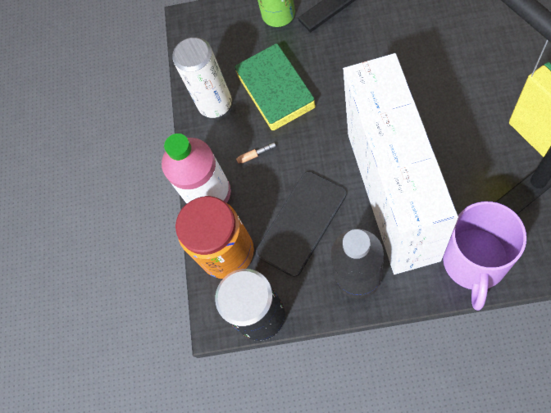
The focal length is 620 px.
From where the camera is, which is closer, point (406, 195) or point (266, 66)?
point (406, 195)

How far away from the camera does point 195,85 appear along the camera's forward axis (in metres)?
0.851

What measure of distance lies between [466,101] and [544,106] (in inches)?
7.93

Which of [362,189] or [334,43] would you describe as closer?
[362,189]

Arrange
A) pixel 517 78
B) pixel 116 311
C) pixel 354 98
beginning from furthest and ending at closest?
1. pixel 116 311
2. pixel 517 78
3. pixel 354 98

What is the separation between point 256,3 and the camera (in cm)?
100.2

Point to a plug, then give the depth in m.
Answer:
(253,153), 0.897 m

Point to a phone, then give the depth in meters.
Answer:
[301,224], 0.852 meters

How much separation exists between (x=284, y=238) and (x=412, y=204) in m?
0.234

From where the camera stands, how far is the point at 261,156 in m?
0.906

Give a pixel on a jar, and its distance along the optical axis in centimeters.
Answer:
[214, 236], 73.9 centimeters

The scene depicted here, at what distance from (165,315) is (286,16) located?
0.852 m

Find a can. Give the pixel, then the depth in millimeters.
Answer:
(250, 304), 706 millimeters

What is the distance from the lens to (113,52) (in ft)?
6.018

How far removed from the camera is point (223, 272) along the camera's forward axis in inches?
32.03

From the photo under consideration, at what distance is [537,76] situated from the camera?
2.244 feet

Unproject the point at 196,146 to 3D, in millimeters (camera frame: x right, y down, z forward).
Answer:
(-98, -75, 779)

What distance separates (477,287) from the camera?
0.768 m

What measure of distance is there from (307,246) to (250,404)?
0.722 meters

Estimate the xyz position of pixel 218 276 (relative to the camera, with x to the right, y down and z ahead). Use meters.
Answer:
(-0.076, 0.093, 0.834)

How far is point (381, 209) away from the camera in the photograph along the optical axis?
749 millimetres
